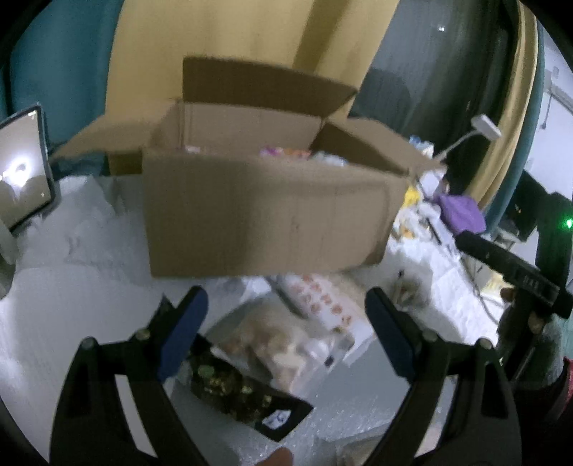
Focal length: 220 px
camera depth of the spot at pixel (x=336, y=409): 141 millimetres
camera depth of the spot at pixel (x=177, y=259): 165 millimetres
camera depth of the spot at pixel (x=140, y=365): 52 millimetres
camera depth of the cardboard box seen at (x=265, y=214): 175 millimetres
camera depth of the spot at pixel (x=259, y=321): 176 millimetres
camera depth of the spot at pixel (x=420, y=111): 736 millimetres
